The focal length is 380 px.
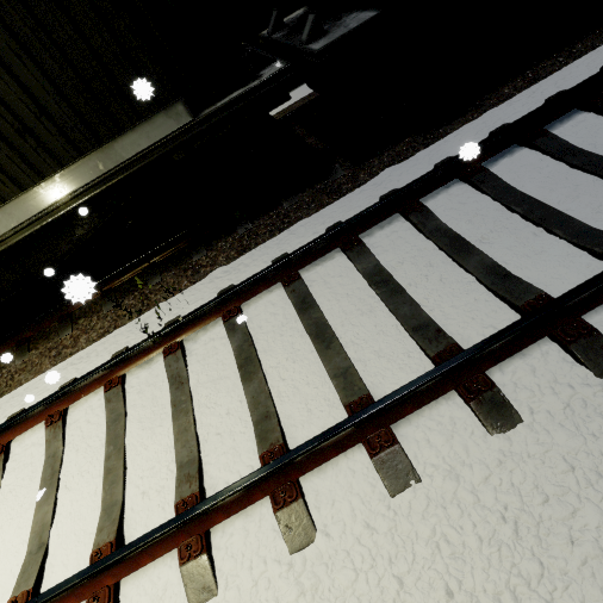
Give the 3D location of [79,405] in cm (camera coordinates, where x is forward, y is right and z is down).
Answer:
(435, -252, 119)

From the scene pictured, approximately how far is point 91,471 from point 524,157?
5464 millimetres

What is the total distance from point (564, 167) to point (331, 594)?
13.9 ft

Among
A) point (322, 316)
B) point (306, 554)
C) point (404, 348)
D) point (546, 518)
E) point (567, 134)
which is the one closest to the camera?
point (546, 518)

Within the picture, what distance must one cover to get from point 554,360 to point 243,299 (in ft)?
9.65

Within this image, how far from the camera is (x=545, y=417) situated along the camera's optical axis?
7.83 feet

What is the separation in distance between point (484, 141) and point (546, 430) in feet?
10.2

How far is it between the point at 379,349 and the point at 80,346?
4409mm

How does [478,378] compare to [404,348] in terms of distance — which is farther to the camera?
[404,348]

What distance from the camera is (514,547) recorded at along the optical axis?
209cm

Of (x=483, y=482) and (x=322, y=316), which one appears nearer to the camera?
(x=483, y=482)

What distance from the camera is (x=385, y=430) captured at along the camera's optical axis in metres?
2.63

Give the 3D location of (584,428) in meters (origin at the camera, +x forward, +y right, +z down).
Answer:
(2.29, 1.73, 0.78)

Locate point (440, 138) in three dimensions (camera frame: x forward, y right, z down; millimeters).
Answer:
(5244, 1905, -2224)

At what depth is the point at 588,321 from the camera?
2.65m

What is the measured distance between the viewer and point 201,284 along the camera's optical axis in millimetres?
5232

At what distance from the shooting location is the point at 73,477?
3.70m

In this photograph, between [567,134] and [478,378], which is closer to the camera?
[478,378]

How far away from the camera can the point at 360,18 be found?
470cm

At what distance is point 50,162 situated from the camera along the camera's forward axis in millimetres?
4662

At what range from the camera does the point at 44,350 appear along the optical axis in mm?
5684

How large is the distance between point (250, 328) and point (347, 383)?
1.39 m

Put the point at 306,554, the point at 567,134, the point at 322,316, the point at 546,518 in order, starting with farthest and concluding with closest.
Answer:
1. the point at 567,134
2. the point at 322,316
3. the point at 306,554
4. the point at 546,518
